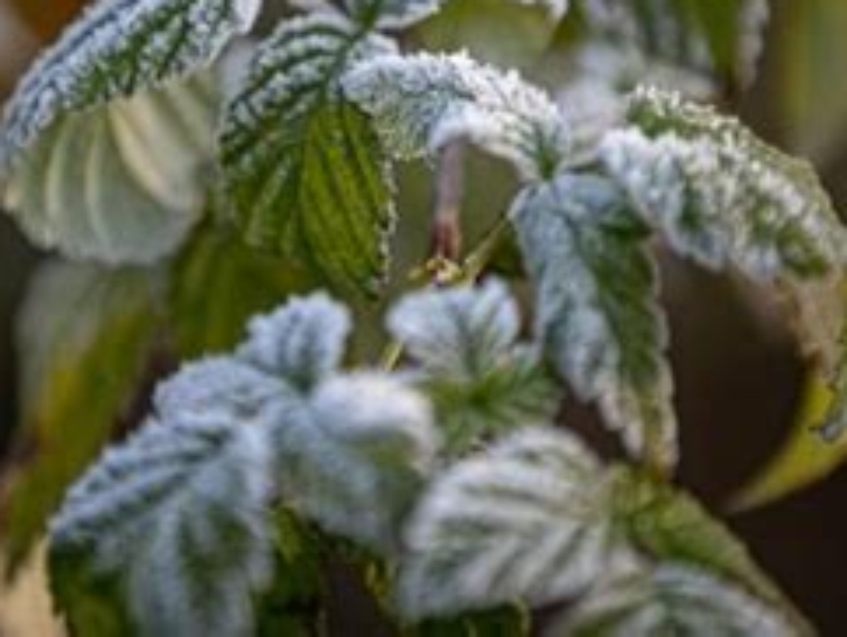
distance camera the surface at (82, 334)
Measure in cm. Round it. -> 48 centimeters
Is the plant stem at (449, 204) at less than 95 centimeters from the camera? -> yep
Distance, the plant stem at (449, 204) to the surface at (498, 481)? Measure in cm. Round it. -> 7 centimeters
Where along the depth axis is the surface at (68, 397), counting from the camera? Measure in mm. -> 480 millimeters
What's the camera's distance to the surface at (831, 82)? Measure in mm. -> 515 millimeters
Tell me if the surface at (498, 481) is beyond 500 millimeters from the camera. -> nope
